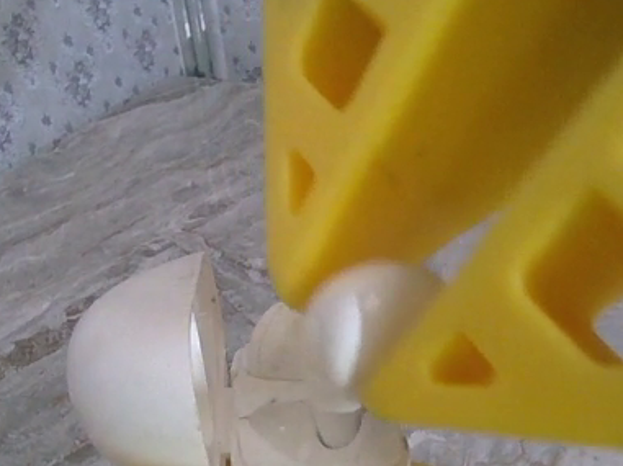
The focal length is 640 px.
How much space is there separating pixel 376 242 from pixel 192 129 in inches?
23.94

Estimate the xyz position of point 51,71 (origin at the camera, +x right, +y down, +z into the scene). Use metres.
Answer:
(-0.268, -0.166, 0.666)

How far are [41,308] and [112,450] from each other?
0.395 m

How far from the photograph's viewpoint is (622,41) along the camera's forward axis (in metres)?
0.076

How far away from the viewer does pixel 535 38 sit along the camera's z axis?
0.065 meters

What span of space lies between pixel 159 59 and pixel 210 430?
80.7 centimetres

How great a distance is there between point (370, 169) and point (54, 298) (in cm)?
41.7

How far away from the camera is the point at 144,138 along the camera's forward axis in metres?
0.649

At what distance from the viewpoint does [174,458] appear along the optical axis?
64 mm

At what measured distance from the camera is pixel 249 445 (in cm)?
6.7

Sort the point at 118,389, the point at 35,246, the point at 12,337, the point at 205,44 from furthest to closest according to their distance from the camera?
the point at 205,44 > the point at 35,246 > the point at 12,337 > the point at 118,389

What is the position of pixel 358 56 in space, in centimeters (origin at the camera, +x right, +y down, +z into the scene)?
(0.5, -1.9, 7.2)

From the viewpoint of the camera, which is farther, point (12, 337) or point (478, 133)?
point (12, 337)

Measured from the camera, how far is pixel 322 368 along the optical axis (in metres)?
0.064

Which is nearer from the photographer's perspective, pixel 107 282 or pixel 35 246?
pixel 107 282

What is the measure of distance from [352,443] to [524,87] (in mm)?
42

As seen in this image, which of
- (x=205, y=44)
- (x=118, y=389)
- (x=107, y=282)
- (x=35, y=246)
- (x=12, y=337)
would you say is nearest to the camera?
(x=118, y=389)

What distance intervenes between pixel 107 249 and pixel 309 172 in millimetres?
439

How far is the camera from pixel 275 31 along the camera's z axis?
0.072m

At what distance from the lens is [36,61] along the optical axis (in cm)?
64.7

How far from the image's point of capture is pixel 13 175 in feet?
1.963

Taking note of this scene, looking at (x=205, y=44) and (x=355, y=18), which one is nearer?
(x=355, y=18)

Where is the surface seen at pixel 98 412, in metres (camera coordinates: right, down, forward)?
(-0.022, 0.019, 0.066)
